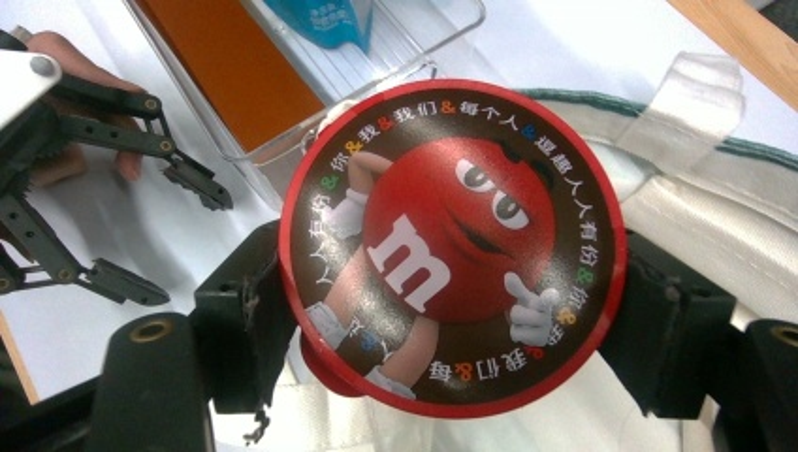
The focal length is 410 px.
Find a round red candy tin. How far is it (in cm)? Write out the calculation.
Pixel: (452, 240)
Opposite edges: (280, 229), (623, 267)
Apparent span = √((623 - 280)² + (267 - 229)²) = 345 px
True span ≈ 6.8 cm
Distance = focal length × true span / apparent span = 410 × 6.8 / 345 = 8.1 cm
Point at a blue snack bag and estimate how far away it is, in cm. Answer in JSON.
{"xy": [330, 21], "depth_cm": 27.4}
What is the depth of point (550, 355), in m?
0.076
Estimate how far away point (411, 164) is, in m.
0.084
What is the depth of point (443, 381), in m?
0.075
